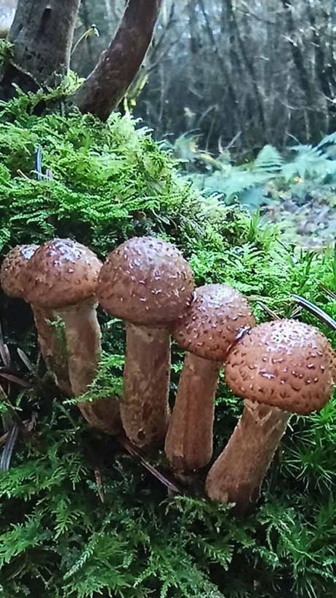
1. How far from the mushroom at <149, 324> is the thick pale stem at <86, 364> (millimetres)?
53
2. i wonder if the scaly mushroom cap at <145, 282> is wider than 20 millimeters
Yep
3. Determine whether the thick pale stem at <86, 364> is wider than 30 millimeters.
Nope
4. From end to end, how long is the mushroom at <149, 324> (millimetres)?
72
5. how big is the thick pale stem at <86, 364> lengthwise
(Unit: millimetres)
51
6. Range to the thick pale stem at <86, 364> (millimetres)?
336
